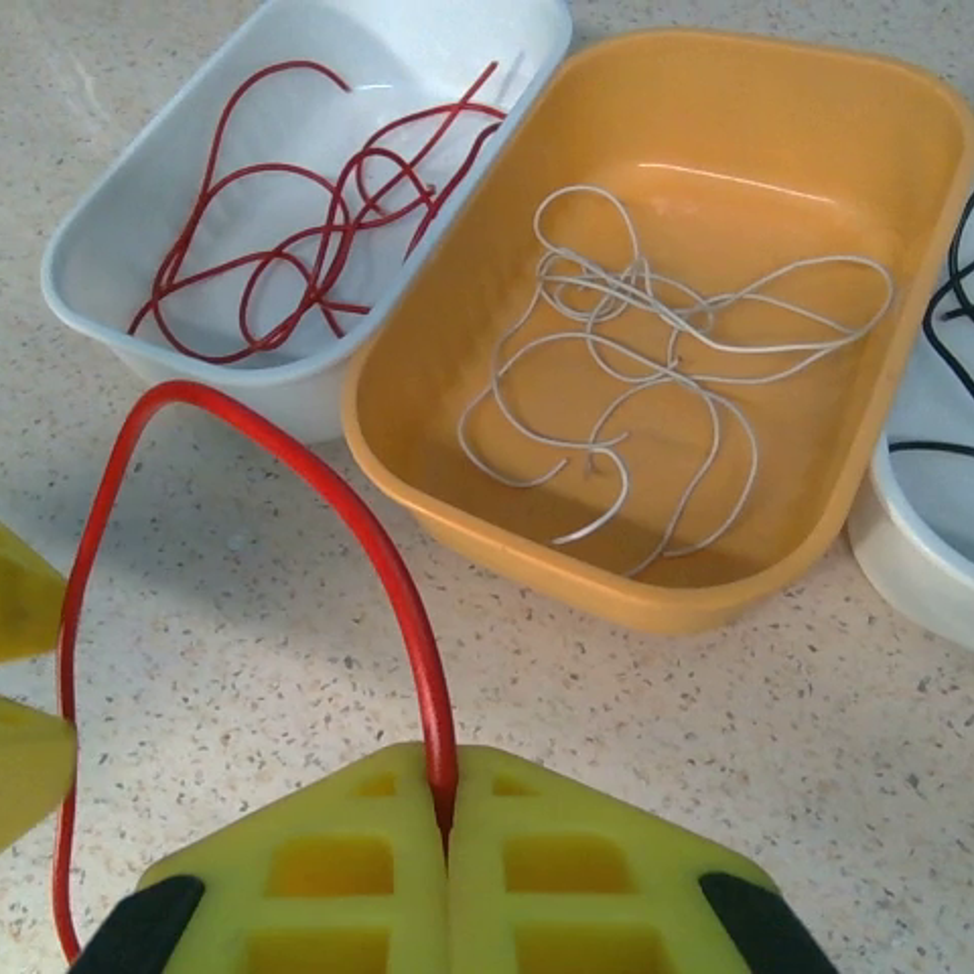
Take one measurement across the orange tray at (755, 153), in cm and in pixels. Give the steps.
Physical size ≈ 16.1 cm
Edges: (457, 219), (891, 396)
Size in pixels = sqrt((891 - 457)^2 + (396 - 219)^2) = 469 px
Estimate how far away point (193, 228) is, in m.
0.386
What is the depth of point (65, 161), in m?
0.462
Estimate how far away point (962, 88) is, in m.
0.379
